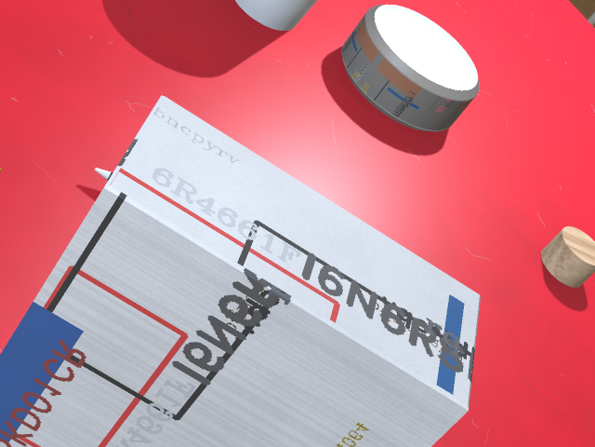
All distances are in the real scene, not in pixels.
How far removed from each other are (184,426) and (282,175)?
62 mm

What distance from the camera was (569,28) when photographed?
99.6cm

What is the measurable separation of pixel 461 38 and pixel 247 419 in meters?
0.632

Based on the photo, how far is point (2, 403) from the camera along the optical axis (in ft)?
0.921

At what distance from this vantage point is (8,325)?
1.465 feet

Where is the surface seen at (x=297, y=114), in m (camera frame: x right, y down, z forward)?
(0.000, -0.061, 0.664)

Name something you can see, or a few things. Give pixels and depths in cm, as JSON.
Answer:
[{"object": "cylinder", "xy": [570, 257], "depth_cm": 68.3}]

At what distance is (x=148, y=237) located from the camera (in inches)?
9.66

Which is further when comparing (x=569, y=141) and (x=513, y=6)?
(x=513, y=6)

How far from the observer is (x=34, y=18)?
0.593 metres

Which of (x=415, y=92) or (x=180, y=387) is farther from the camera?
(x=415, y=92)

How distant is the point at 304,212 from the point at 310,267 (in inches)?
0.70

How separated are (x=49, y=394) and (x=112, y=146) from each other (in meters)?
0.291

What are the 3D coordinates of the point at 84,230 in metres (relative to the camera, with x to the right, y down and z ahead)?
(-0.044, 0.001, 0.248)

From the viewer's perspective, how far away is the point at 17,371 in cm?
27.4

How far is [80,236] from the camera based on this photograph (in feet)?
0.815

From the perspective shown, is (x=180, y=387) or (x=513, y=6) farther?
(x=513, y=6)

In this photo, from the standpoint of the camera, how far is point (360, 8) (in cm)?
80.3
